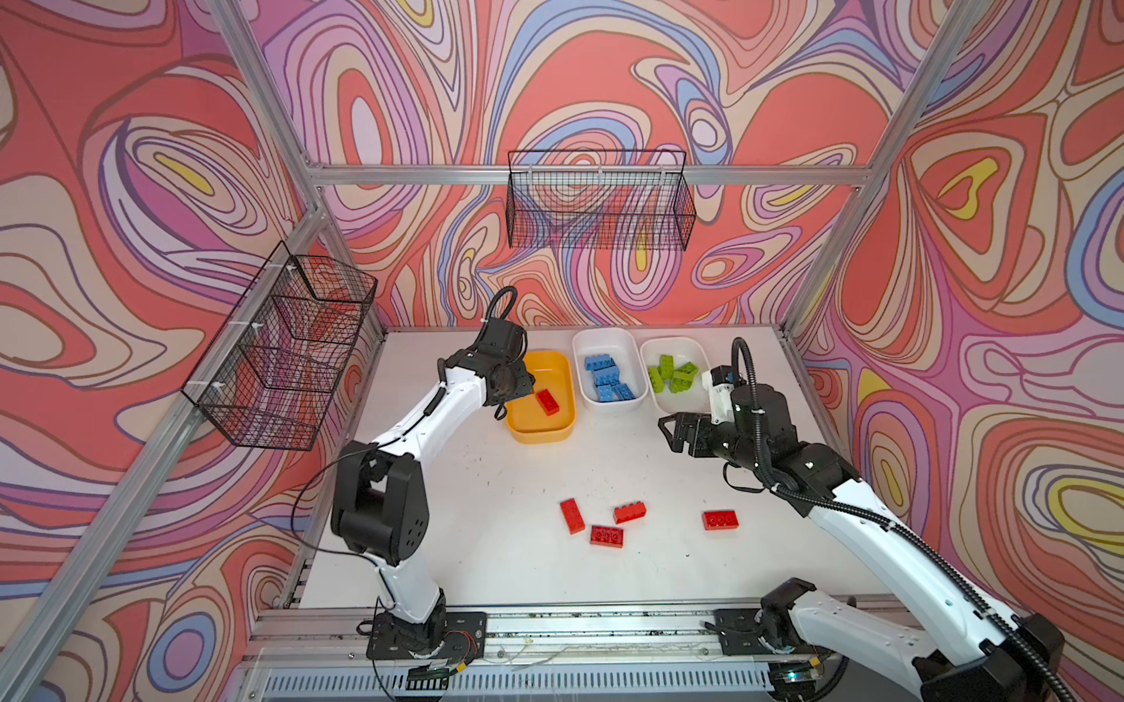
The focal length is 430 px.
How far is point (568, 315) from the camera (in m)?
1.268
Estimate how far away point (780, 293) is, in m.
1.217
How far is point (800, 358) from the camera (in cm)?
124.5
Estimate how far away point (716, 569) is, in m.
0.831
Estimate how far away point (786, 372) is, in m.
1.162
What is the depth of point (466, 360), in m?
0.648
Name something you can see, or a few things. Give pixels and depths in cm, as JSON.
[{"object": "aluminium rail at front", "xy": [534, 654], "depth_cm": 73.7}]
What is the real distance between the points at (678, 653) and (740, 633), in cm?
11.3
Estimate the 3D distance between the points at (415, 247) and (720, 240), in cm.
77.3
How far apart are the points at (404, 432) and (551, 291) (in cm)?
76.6
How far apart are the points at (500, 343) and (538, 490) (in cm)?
37.6
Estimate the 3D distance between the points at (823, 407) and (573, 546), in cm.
76.3
